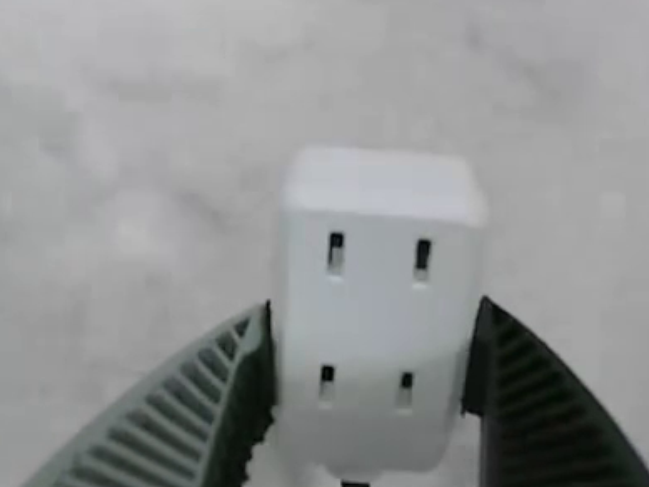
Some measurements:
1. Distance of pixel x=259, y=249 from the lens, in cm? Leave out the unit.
13.6
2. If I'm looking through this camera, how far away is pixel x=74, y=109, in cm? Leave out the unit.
12.5
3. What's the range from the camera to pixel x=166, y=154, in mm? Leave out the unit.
129
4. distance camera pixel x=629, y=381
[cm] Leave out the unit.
14.7
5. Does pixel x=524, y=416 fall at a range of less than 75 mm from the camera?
No.
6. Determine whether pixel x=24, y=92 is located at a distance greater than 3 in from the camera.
Yes.
